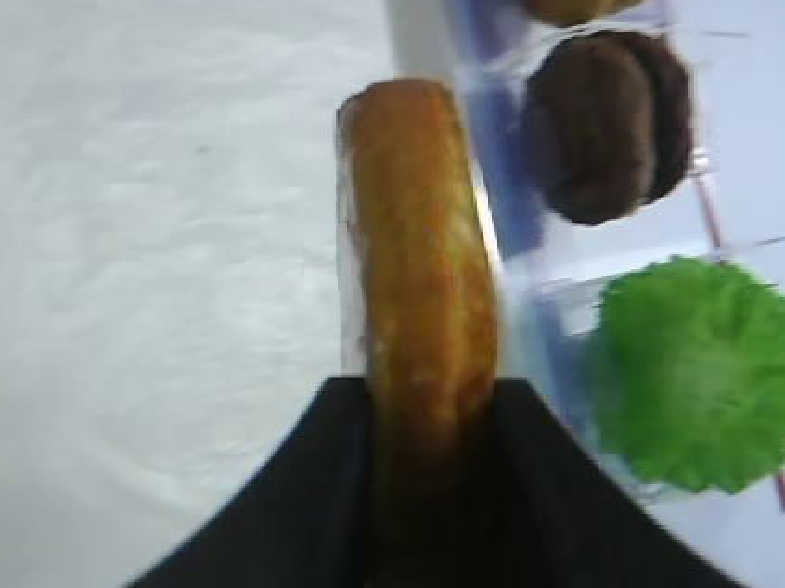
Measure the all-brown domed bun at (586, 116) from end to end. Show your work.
True size ≈ 8.8 cm
Endpoints: (584, 37), (591, 224)
Apparent size = sqrt((591 - 584)^2 + (224 - 37)^2) = 187 px
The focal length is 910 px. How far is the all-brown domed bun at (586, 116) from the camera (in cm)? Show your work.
Distance = focal length * true size / apparent size = 910 * 8.8 / 187 = 42.8 cm
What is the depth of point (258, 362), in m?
0.352
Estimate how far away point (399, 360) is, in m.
0.109
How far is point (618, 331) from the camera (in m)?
0.444
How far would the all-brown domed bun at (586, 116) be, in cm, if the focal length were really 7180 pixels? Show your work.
Distance = focal length * true size / apparent size = 7180 * 8.8 / 187 = 337.9 cm
